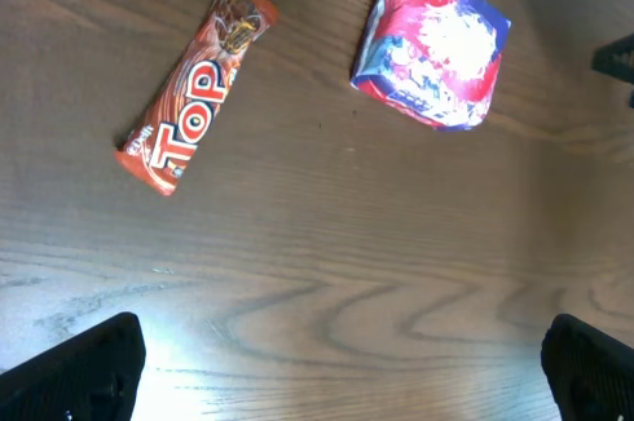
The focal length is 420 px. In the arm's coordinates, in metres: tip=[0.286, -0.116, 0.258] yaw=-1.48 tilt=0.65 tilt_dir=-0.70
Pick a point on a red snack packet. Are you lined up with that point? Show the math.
Red snack packet: pixel (155, 151)
Where the gripper would land if it went straight down: (178, 225)
Gap right in the picture ≈ -0.019 m
Gap up in the picture ≈ 0.056 m
Picture right, in the arm's axes = (cos(yaw), sin(yaw)) = (cos(-1.48), sin(-1.48)) = (0.091, -0.996)
Picture up, in the arm's axes = (-sin(yaw), cos(yaw)) = (0.996, 0.091)
Move = gap right × picture right + gap up × picture up = -0.019 × (0.091, -0.996) + 0.056 × (0.996, 0.091) = (0.054, 0.024) m
Goal = tip + move = (0.286, -0.116) + (0.054, 0.024) = (0.340, -0.092) m
Distance to move = √(0.054² + 0.024²) = 0.059 m
Lined up (within 0.02 m)? 0.059 ≥ 0.02, so no
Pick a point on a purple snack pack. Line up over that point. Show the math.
Purple snack pack: pixel (430, 58)
Where the gripper would land if it went straight down: (178, 225)
Gap right in the picture ≈ 0.194 m
Gap up in the picture ≈ 0.144 m
Picture right, in the arm's axes = (cos(yaw), sin(yaw)) = (cos(-1.48), sin(-1.48)) = (0.091, -0.996)
Picture up, in the arm's axes = (-sin(yaw), cos(yaw)) = (0.996, 0.091)
Move = gap right × picture right + gap up × picture up = 0.194 × (0.091, -0.996) + 0.144 × (0.996, 0.091) = (0.161, -0.180) m
Goal = tip + move = (0.286, -0.116) + (0.161, -0.180) = (0.447, -0.296) m
Distance to move = √(0.161² + (-0.180)²) = 0.241 m
Lined up before moving (within 0.02 m)? 0.241 ≥ 0.02, so no
